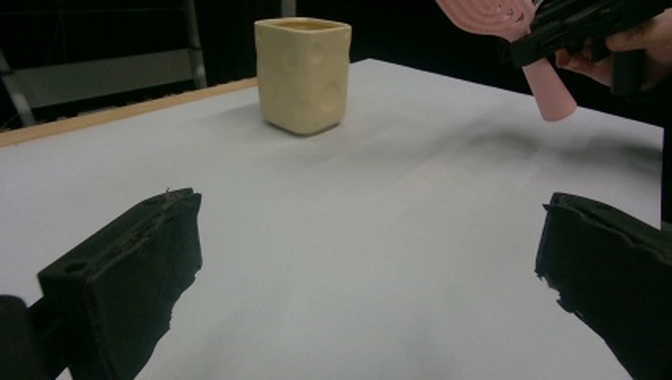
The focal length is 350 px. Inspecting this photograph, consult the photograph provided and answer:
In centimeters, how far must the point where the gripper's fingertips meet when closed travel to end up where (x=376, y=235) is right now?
14.2

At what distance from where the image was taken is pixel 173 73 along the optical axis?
1732mm

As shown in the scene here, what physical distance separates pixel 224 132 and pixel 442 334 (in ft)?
1.01

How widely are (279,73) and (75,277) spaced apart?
0.33 m

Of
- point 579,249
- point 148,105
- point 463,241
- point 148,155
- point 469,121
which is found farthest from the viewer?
point 148,105

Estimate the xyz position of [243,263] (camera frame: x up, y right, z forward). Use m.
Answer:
(-0.047, -0.060, 0.221)

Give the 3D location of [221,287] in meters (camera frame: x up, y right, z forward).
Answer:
(-0.058, -0.068, 0.204)

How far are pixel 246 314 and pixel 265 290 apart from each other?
19mm

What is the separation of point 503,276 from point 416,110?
30.4 cm

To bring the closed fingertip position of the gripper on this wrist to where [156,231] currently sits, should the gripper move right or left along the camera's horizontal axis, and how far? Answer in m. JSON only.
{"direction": "left", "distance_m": 0.047}

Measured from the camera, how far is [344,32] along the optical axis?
0.35 metres

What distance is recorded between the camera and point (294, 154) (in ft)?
1.15

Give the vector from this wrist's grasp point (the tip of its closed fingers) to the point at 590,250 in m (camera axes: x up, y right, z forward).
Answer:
(-0.006, 0.046, -0.039)

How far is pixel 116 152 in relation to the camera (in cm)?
33.3

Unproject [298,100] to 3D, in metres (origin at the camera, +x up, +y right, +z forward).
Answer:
(0.093, -0.039, 0.356)

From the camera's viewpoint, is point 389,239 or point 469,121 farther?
point 469,121

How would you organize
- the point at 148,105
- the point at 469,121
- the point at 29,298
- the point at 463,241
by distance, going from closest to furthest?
the point at 29,298, the point at 463,241, the point at 469,121, the point at 148,105

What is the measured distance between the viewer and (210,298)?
0.645 ft

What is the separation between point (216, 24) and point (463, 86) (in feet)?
6.23

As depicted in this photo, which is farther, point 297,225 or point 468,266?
point 297,225

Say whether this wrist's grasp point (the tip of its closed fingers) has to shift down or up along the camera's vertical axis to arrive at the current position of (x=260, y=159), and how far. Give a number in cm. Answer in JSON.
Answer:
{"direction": "up", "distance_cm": 3.8}

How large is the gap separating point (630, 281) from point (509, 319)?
0.15 m

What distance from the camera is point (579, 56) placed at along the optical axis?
0.34 meters

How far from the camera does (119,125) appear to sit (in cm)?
38.4

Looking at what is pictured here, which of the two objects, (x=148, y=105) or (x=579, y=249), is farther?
(x=148, y=105)

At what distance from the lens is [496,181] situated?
0.33 m

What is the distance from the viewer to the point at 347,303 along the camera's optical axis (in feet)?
0.66
